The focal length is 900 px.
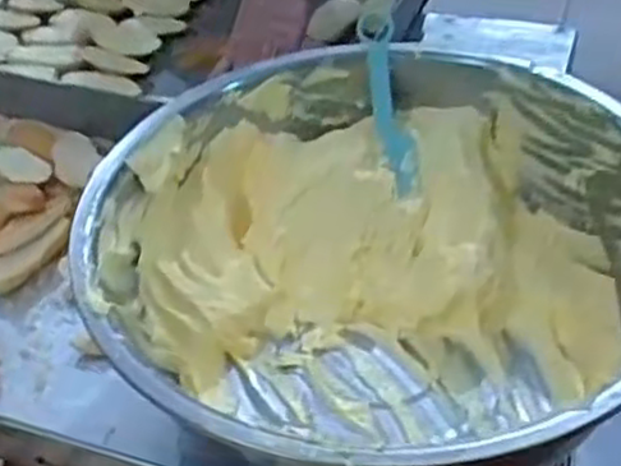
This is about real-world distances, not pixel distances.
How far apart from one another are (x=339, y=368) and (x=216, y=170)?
0.18m

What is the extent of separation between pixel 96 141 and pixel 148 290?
28.6 centimetres

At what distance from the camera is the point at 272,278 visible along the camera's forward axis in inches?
27.45

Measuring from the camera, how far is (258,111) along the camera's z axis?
2.401 ft

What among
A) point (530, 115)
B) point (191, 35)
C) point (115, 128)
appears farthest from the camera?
point (191, 35)

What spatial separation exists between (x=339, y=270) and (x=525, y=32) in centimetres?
44.2

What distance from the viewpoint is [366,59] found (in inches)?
29.20

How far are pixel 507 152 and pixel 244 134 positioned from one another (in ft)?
0.68

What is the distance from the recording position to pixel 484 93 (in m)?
0.72

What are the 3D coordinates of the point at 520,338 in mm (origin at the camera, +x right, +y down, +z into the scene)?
(152, 77, 668)

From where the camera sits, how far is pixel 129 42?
101.5cm

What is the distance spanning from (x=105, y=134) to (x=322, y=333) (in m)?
0.36

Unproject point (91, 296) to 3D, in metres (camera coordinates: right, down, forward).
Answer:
(-0.131, 0.038, 0.529)

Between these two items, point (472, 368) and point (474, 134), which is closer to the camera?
point (472, 368)

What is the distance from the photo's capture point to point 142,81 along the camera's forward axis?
0.98 metres

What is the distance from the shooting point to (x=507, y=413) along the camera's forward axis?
2.080 feet

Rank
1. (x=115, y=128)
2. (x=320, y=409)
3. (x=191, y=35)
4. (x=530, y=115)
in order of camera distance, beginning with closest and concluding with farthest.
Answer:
(x=320, y=409) < (x=530, y=115) < (x=115, y=128) < (x=191, y=35)

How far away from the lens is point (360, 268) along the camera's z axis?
70.5cm

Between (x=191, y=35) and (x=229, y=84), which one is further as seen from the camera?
(x=191, y=35)

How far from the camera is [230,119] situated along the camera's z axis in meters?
0.72

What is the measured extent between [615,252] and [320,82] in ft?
0.85

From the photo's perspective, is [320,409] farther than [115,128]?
No

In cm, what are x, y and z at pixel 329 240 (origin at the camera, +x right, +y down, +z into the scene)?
(1.4, 0.6, 70.2)
